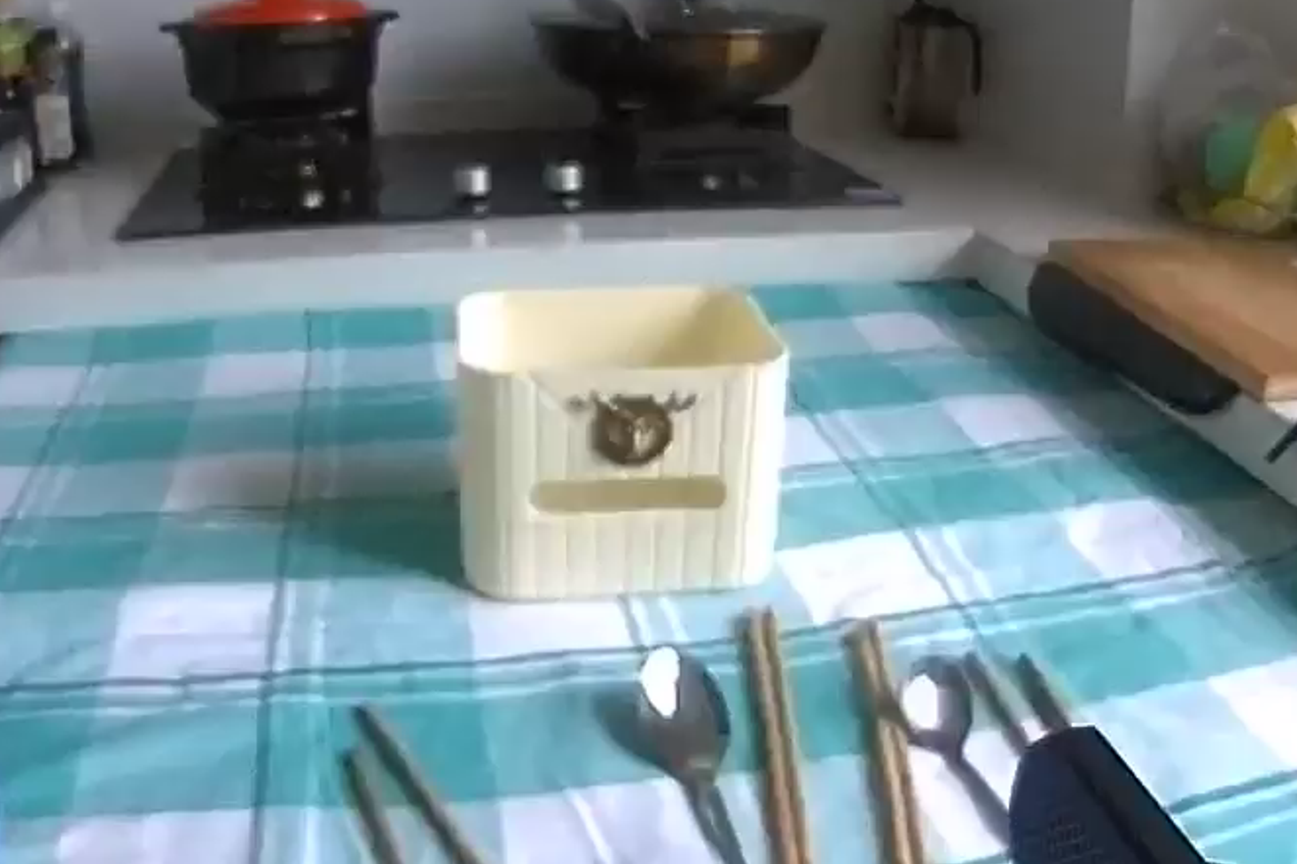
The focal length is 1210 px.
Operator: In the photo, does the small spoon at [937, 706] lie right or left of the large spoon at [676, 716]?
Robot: Right
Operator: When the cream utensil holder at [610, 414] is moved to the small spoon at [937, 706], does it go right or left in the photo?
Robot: Right
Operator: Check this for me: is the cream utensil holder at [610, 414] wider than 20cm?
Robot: No
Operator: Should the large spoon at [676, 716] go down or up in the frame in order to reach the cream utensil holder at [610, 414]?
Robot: Up
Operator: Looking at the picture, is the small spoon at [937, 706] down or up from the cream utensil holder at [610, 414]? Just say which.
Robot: Down
